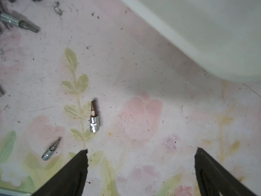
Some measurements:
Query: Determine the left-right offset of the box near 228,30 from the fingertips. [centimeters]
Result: 9.5 to the right
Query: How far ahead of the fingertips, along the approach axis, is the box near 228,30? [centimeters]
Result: 7.9
